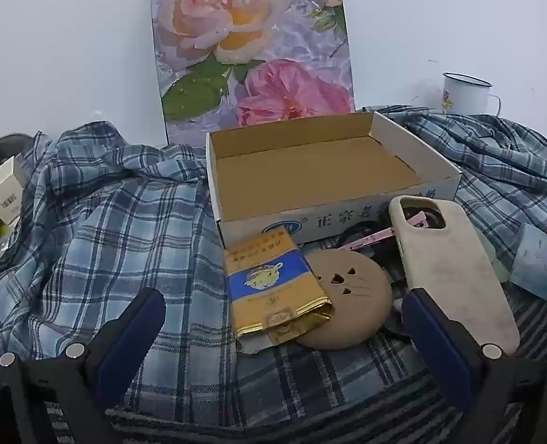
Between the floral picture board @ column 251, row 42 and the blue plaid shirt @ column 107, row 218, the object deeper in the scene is the floral picture board.
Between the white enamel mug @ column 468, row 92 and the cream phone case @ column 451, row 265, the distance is 42.1 cm.
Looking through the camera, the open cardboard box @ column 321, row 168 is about 33.0 cm away.
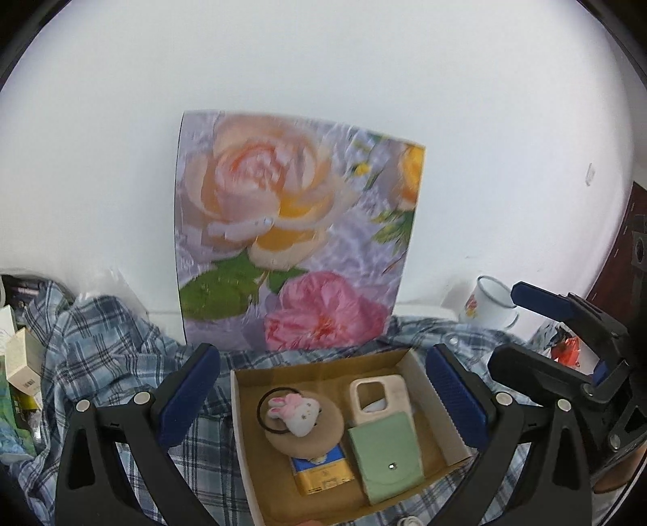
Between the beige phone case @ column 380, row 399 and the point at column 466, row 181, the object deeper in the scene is the point at column 466, row 181.
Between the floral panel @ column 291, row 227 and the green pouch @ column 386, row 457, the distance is 27.5 cm.
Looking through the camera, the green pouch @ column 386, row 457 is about 20.2 cm away.
